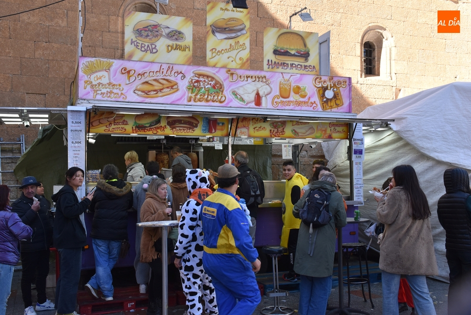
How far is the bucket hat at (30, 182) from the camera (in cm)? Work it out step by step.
Edge pixels: (18, 187), (40, 184)
Real size ≈ 25.9 cm
Apparent size = √((40 − 18)² + (187 − 184)²) = 22 px
Focal length ≈ 470 px
Distance = focal length × real size ÷ apparent size = 470 × 25.9 ÷ 22 = 553.3 cm
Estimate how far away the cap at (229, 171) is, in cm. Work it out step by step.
Edge pixels: (217, 174), (239, 172)
Real size ≈ 21.3 cm
Apparent size = √((239 − 217)² + (174 − 172)²) = 22 px
Distance = focal length × real size ÷ apparent size = 470 × 21.3 ÷ 22 = 455.0 cm
